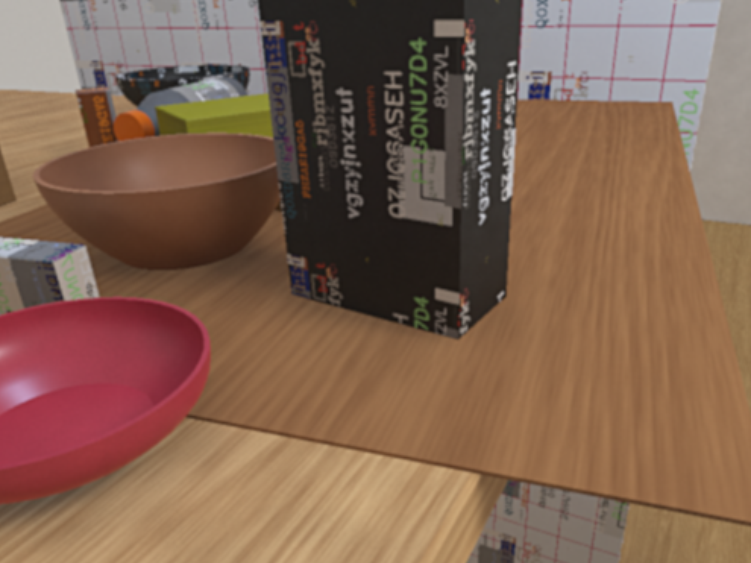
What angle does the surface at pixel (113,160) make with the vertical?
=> 15°
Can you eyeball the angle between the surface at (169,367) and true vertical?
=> 54°
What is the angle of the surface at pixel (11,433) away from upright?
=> 90°
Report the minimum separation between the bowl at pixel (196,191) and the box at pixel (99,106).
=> 19.1cm
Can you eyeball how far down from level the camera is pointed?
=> 24°
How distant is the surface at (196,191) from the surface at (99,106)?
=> 31.6cm
